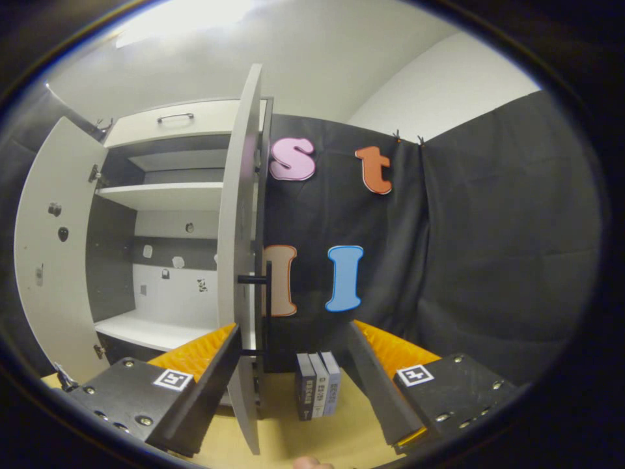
Ranking the spot at (240,134) and the spot at (340,105) by depth, the farther comes out as the spot at (340,105).
The camera's distance to the spot at (141,162) comes out to 19.6 inches.
Looking at the spot at (299,385) and the spot at (149,180), the one further back is the spot at (149,180).
From the look of it, the spot at (166,321) is 21.8 inches from the camera.
